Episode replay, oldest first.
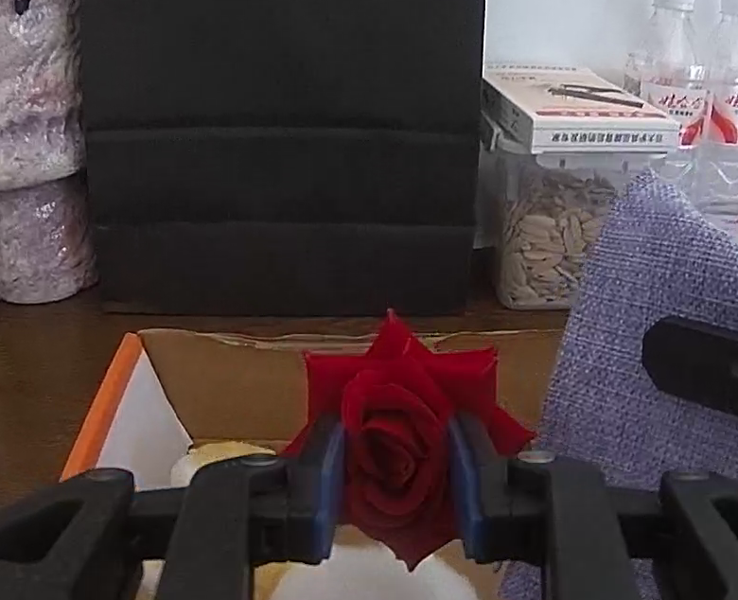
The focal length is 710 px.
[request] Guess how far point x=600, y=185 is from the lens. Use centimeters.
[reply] 44.4 centimeters.
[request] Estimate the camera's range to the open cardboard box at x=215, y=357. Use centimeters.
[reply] 32.0 centimeters.
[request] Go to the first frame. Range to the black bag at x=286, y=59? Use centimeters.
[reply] 40.6 centimeters.
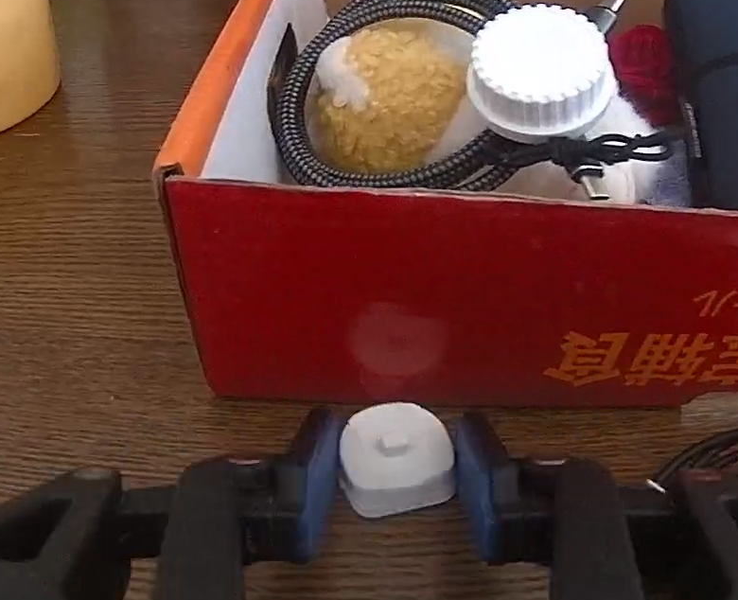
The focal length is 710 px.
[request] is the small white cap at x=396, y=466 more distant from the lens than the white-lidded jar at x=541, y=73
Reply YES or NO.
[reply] NO.
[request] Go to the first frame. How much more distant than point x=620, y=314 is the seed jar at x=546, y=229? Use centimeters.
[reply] 27.9 centimeters.
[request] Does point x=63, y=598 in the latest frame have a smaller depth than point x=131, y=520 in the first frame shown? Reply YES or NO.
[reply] YES.
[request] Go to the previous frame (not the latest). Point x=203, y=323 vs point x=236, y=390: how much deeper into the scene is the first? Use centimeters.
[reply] 13.9 centimeters.
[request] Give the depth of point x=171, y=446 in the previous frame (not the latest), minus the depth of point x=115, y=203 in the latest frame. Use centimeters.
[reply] 7.2 centimeters.
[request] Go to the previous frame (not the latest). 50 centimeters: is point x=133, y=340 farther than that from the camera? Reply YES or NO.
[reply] NO.
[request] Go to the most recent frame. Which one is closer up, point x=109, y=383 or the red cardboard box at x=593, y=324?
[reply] The red cardboard box at x=593, y=324.
